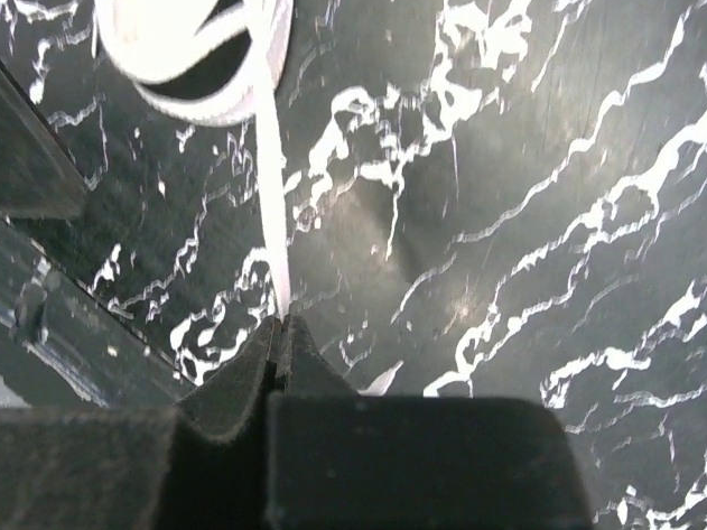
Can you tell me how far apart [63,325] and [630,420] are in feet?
1.212

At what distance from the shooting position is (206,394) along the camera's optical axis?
3.24 inches

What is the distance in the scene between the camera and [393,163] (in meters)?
0.261

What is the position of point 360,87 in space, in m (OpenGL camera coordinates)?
(0.003, 0.091, -0.252)

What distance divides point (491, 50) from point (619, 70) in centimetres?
5.7

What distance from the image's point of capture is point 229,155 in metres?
0.273

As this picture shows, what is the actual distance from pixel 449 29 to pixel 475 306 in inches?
5.65

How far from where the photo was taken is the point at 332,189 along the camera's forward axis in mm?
270

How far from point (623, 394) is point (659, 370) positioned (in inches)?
0.88

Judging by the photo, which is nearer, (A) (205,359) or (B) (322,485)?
(B) (322,485)

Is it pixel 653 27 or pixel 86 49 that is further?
pixel 86 49

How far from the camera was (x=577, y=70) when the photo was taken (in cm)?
23.6

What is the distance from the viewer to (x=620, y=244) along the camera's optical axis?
10.12 inches

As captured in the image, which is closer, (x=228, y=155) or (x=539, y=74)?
(x=539, y=74)

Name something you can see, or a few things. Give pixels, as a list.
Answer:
- lace [272,197]

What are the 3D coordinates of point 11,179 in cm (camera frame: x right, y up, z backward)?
(-10.6, 2.7, -14.1)

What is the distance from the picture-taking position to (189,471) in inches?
1.60

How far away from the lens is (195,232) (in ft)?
0.956
